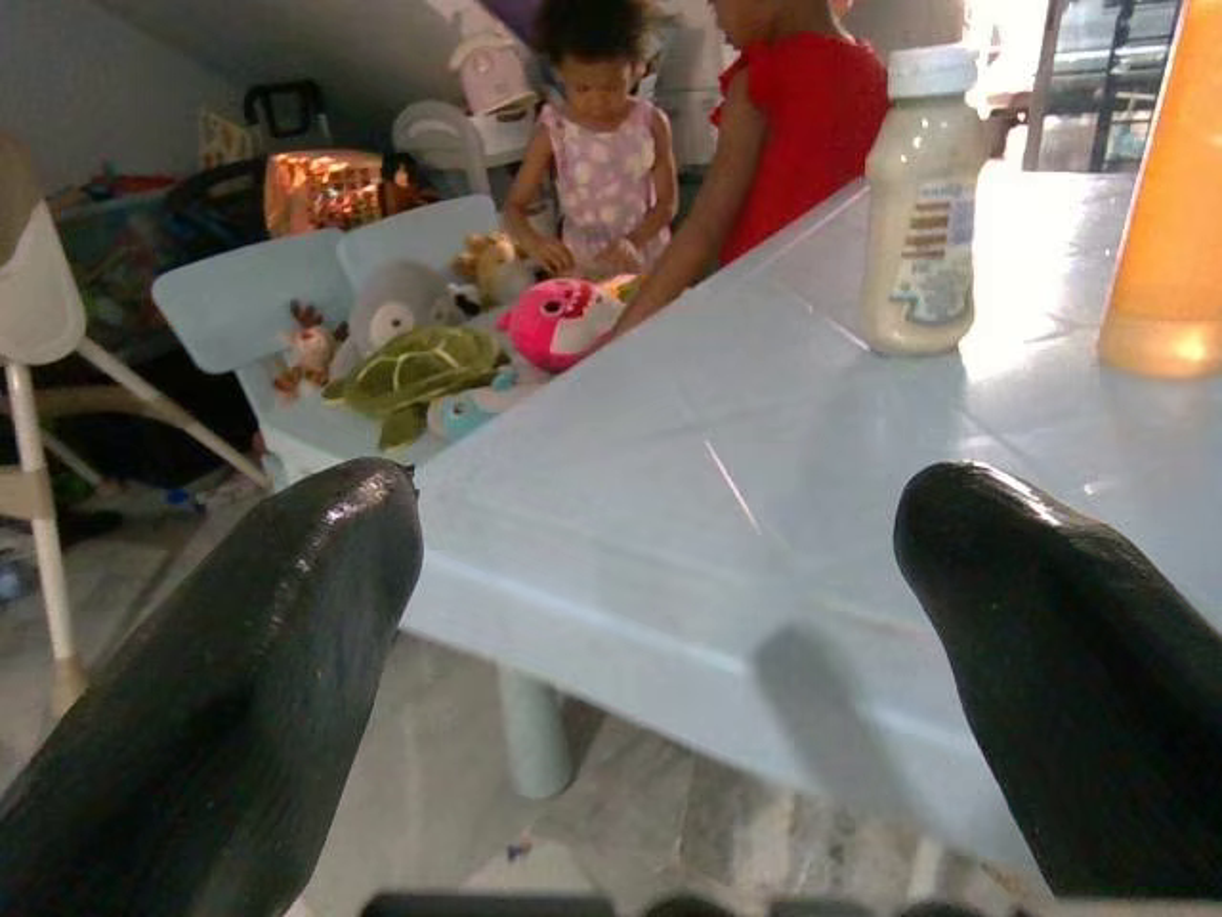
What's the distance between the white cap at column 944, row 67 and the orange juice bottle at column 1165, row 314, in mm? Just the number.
141
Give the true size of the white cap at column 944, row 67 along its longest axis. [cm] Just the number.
3.6
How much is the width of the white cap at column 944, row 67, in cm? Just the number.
2.1
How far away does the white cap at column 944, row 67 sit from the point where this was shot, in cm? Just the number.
33.3
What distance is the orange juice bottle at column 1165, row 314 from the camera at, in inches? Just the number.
13.0
